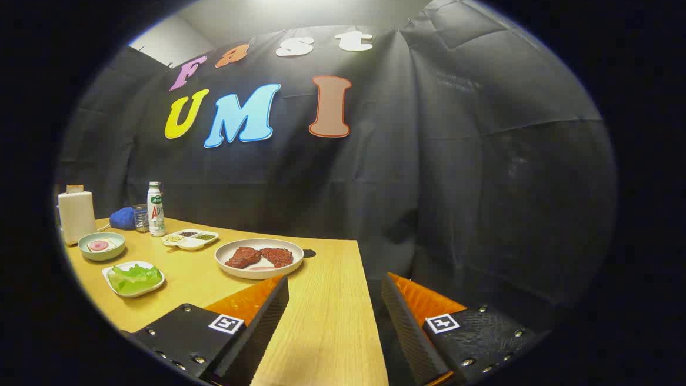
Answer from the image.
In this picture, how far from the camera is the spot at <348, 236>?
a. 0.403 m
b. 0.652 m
b

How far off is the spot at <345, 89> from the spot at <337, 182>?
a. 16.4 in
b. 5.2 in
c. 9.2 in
a

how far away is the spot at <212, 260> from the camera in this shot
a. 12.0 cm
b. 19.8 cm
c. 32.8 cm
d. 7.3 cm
c

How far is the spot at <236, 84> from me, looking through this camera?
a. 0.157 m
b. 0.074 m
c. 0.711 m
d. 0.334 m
c

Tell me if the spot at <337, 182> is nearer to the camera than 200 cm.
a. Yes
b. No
a

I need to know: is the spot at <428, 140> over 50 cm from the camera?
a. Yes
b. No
a

